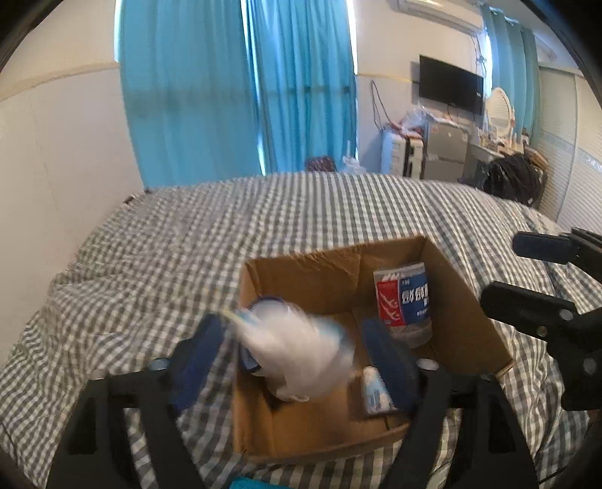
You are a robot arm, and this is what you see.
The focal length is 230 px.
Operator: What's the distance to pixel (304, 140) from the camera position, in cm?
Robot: 200.9cm
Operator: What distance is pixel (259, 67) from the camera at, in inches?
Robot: 61.0in
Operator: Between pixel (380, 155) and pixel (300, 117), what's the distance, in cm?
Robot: 81.5cm
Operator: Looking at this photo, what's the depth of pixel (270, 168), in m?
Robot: 2.169m
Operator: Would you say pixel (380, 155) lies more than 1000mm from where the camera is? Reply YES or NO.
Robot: YES
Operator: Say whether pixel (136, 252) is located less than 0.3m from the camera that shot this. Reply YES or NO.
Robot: NO
